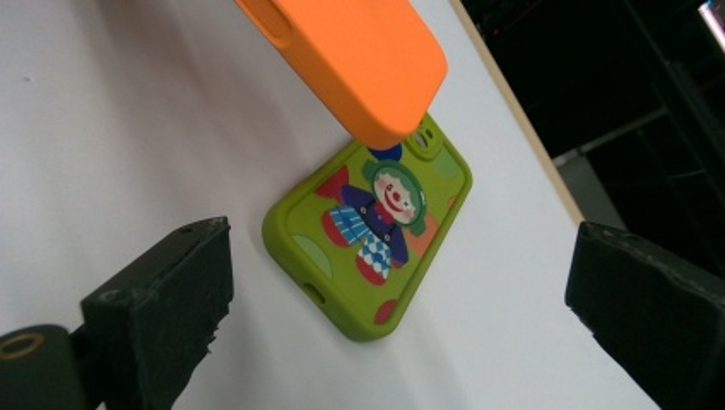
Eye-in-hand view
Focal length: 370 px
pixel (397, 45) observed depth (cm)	12
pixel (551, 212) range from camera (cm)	34
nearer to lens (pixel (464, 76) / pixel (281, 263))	pixel (281, 263)
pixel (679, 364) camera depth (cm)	6
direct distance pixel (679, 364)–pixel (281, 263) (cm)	12
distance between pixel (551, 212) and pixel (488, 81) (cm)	14
